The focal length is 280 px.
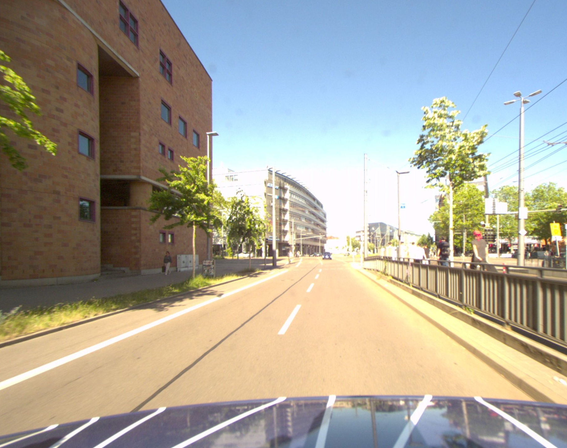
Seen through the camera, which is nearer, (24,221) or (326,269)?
(24,221)

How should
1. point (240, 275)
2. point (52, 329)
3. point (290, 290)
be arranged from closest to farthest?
point (52, 329) < point (290, 290) < point (240, 275)

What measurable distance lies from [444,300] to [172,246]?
22001mm

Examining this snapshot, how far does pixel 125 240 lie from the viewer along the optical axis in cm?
2061

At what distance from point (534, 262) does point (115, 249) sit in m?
30.5

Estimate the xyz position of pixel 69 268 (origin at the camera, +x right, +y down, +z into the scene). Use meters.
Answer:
(-9.84, 2.21, 15.34)

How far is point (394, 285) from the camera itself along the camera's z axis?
10.7 meters

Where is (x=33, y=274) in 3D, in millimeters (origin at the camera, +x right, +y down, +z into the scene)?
(-10524, 2331, 14305)

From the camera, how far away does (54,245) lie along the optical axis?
49.1 ft

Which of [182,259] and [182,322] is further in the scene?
[182,259]

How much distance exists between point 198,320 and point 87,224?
1188 cm

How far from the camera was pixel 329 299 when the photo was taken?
31.2 ft

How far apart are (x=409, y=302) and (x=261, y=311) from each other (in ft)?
14.5

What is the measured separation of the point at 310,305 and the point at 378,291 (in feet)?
12.0

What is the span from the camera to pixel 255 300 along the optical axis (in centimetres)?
1032

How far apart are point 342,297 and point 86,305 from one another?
27.0 ft

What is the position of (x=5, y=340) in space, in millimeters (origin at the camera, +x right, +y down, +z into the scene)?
(-5433, 2381, 6573)

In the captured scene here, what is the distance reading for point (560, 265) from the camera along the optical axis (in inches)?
642

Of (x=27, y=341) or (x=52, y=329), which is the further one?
(x=52, y=329)

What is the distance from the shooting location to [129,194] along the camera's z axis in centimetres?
2629

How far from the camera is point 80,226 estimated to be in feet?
52.8

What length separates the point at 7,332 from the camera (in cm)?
693

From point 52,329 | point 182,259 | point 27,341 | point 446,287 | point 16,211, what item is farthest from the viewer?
point 182,259
